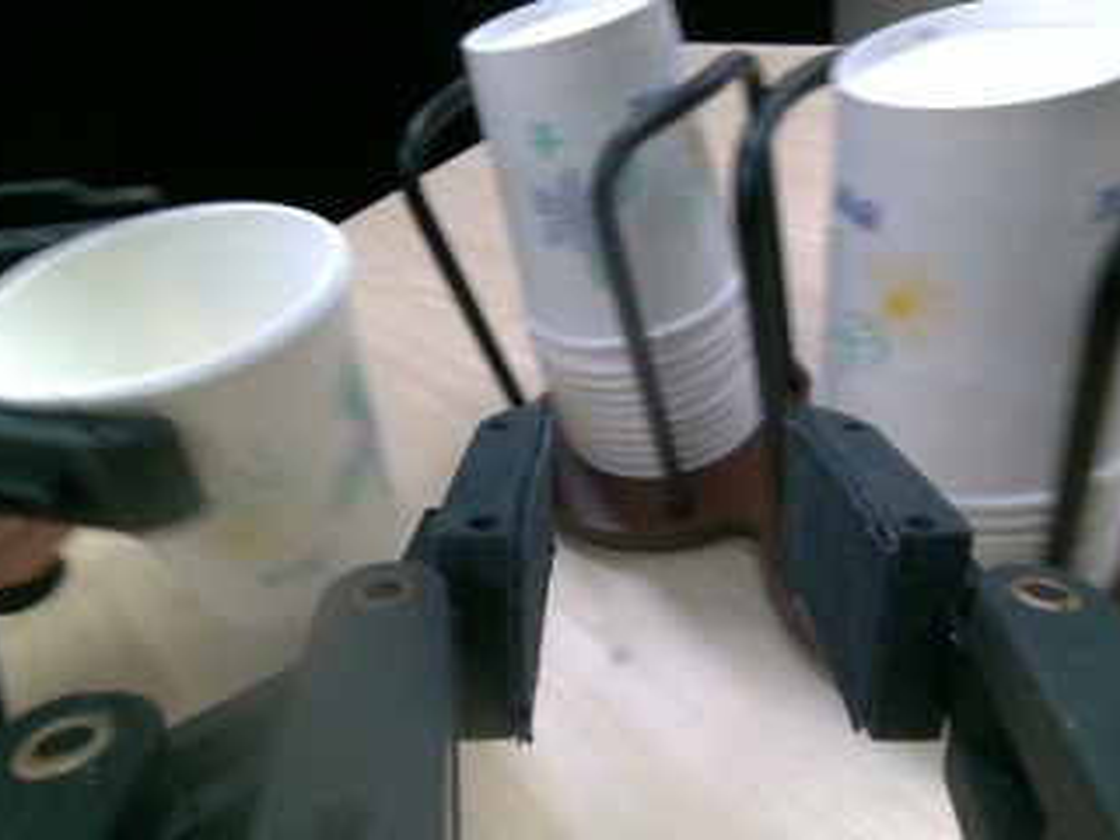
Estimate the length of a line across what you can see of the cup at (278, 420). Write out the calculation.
Real size: about 9.1 cm
Endpoints: (71, 241), (391, 519)
Size in pixels = sqrt((391 - 71)^2 + (519 - 241)^2) = 424 px
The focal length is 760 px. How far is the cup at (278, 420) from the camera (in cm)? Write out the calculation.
Distance = focal length * real size / size in pixels = 760 * 9.1 / 424 = 16.3 cm
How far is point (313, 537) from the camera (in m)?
0.155
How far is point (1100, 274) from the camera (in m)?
0.107
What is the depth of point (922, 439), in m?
0.154
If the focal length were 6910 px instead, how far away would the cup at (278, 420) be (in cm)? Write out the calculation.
Distance = focal length * real size / size in pixels = 6910 * 9.1 / 424 = 148.3 cm
